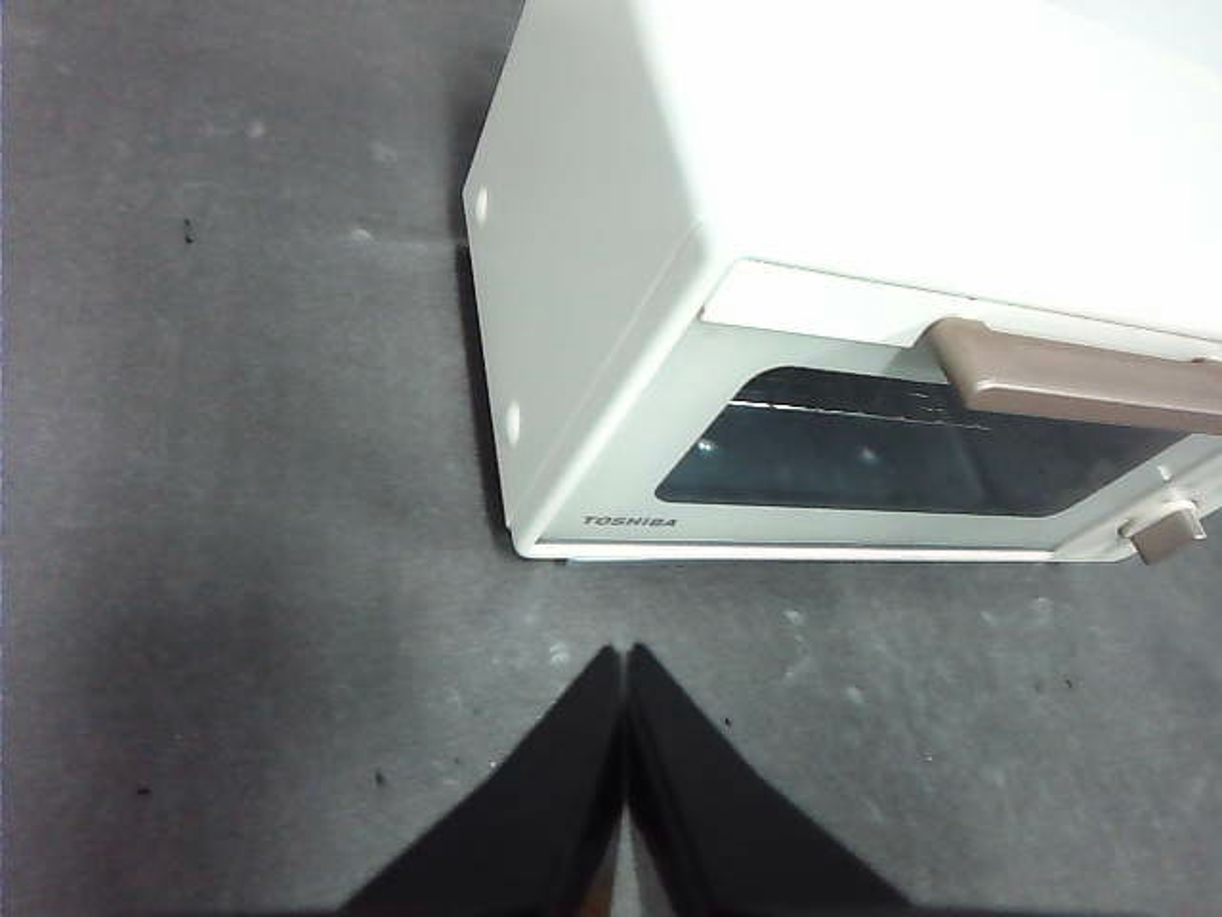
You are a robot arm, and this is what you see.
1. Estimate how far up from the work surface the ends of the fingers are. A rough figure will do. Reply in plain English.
The drop is 9 in.
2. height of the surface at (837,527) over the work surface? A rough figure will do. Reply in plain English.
Its height is 2 in.
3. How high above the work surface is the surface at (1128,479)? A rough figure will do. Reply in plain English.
Its height is 4 in.
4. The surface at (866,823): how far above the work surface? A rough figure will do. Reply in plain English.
It's 0 in up.
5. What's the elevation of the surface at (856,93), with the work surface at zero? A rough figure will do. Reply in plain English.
Its height is 8 in.
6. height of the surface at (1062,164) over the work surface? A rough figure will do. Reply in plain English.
It's 8 in up.
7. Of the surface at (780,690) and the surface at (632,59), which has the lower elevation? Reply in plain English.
It's the surface at (780,690).
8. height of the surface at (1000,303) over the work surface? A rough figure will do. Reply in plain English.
Its height is 8 in.
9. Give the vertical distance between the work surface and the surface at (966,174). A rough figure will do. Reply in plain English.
Its height is 8 in.
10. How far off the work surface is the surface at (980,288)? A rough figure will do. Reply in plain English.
Its height is 8 in.
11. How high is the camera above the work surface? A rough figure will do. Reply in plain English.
It's 13 in up.
